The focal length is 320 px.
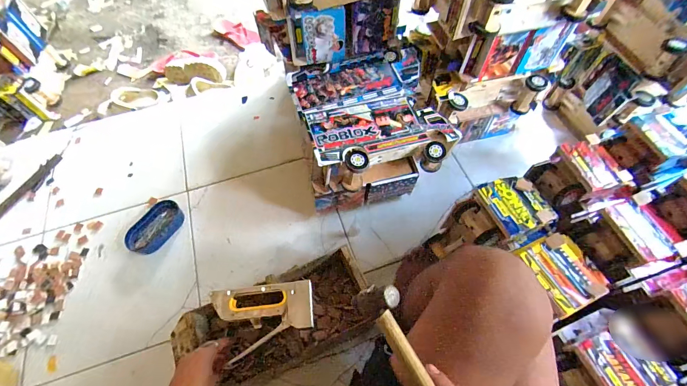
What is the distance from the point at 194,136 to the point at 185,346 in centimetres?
66.7

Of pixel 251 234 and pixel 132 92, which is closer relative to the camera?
pixel 251 234

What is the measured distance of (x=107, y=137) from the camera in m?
1.047

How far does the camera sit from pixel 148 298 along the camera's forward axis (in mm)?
798

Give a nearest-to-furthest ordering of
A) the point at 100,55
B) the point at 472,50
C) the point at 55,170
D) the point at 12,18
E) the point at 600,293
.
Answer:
the point at 600,293 < the point at 472,50 < the point at 55,170 < the point at 12,18 < the point at 100,55

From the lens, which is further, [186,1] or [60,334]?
[186,1]

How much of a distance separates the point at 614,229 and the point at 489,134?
1.654ft

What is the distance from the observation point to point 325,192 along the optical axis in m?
0.747

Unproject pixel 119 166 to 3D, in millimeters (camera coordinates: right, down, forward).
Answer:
(-684, -82, 981)

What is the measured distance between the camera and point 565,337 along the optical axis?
515 mm

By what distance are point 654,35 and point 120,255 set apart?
1355 millimetres

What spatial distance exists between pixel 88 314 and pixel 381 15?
1.007 meters

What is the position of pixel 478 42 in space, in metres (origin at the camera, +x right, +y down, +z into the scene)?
(0.297, -0.332, 0.707)

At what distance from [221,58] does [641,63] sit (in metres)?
1.339

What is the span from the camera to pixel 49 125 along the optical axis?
4.149ft

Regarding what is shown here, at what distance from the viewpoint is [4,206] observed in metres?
0.922

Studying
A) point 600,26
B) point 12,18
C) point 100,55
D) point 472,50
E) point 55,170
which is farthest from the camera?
point 100,55

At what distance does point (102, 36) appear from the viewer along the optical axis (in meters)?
1.525

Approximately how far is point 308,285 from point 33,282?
763 mm

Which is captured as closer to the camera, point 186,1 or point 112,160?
point 112,160

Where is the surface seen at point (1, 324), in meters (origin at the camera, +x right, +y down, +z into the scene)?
(-0.808, 0.312, 0.759)

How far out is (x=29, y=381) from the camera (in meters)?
0.706

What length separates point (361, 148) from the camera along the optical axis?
2.187ft
